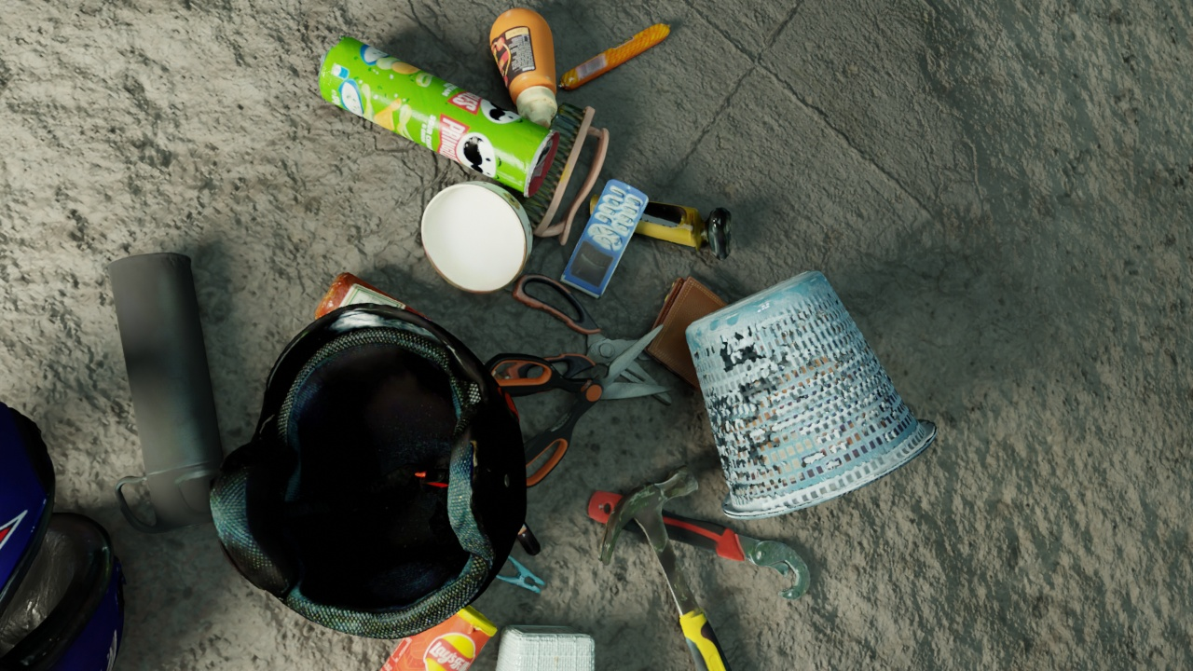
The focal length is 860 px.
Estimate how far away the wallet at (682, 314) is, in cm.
94.6
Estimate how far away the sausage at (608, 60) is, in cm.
97.5
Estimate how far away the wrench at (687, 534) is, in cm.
92.8
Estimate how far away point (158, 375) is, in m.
0.730
